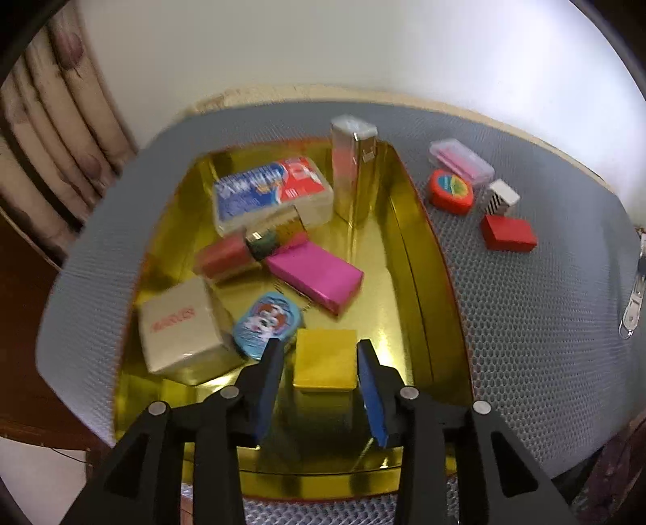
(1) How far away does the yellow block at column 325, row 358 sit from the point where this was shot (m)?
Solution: 0.117 m
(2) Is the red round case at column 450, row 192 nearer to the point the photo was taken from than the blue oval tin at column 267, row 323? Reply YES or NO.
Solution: NO
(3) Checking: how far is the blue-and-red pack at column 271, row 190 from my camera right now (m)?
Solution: 0.173 m
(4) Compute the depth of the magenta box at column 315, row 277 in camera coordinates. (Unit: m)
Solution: 0.158 m
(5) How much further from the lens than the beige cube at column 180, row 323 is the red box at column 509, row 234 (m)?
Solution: 0.069 m
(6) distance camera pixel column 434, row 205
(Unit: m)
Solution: 0.214 m
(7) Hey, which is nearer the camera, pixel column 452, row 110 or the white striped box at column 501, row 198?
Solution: the white striped box at column 501, row 198
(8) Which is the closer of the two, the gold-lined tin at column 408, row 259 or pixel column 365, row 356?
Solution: pixel column 365, row 356
